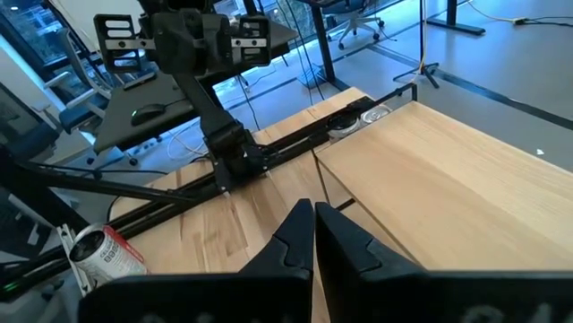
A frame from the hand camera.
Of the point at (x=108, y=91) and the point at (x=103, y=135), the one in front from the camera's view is the point at (x=103, y=135).
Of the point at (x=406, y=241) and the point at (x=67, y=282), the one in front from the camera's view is the point at (x=406, y=241).
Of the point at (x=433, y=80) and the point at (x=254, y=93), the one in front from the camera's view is the point at (x=433, y=80).
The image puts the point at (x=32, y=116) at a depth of two hundred fifty-five centimetres.
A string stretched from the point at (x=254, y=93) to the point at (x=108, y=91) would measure one hundred thirty-four centimetres.
